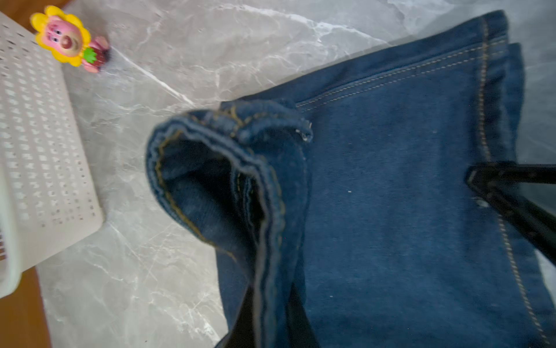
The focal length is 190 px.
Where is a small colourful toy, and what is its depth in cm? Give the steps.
Location: (62, 35)
Endpoints: (54, 57), (81, 22)
Span in the image = √((81 - 54)² + (57 - 22)²) = 44 px
Physical span ≈ 5.4 cm
Distance from the camera = focal length · physical span / span in the image = 190 · 5.4 / 44 = 23.3 cm
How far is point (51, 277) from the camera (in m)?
0.335
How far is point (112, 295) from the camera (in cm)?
29.2
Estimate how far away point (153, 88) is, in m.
0.257
